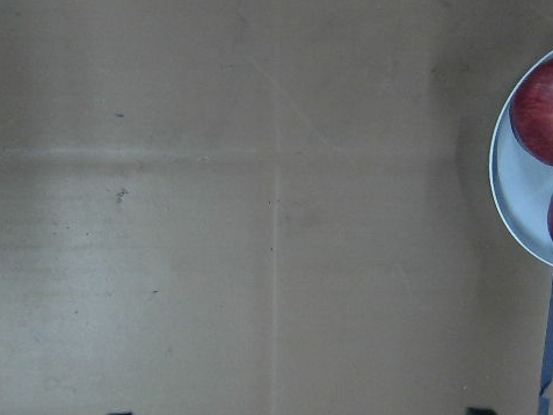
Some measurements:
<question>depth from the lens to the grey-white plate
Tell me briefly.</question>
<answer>Close to 16.6 inches.</answer>
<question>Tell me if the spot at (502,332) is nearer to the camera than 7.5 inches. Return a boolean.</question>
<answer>false</answer>
